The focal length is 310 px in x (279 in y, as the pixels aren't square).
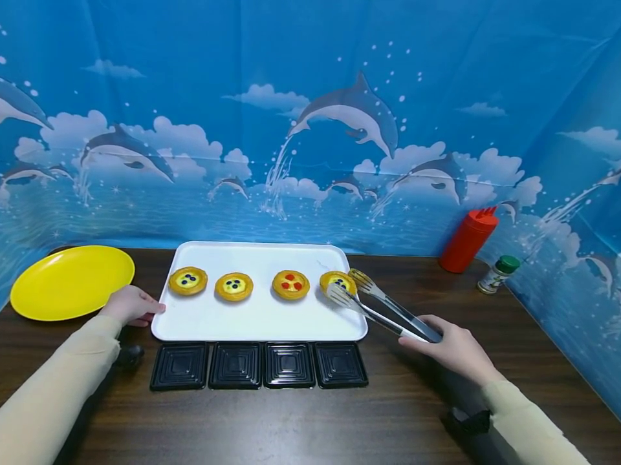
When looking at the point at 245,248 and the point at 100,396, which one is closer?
the point at 100,396

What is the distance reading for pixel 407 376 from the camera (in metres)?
0.510

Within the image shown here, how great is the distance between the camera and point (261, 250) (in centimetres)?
69.0

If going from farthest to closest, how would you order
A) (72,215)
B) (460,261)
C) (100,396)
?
(460,261)
(72,215)
(100,396)

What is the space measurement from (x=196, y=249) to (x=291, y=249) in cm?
21.4

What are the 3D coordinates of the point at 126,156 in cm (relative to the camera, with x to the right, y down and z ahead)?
(-32.4, -15.0, 51.1)

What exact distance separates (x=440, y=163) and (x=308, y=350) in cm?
45.3

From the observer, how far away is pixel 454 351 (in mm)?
464

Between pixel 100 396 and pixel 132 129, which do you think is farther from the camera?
pixel 132 129

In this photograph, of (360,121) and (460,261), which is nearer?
(360,121)

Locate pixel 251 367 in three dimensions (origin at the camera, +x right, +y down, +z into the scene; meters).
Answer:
(-0.095, 0.239, 0.479)

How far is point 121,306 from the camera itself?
1.411 ft

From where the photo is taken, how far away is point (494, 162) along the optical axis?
61.5 cm

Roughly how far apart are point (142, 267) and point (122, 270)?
941 mm

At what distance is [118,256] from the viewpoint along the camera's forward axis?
58.2cm

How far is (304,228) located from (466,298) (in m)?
0.374

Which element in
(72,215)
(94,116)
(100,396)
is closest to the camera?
(100,396)

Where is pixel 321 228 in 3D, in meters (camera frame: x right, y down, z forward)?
(0.024, -0.010, 0.696)

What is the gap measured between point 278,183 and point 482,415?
19.90 inches

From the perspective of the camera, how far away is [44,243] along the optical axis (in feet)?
1.929

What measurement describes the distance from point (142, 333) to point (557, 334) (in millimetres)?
755

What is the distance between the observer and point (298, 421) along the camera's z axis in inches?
17.06

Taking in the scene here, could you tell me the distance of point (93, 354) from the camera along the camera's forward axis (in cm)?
34.7
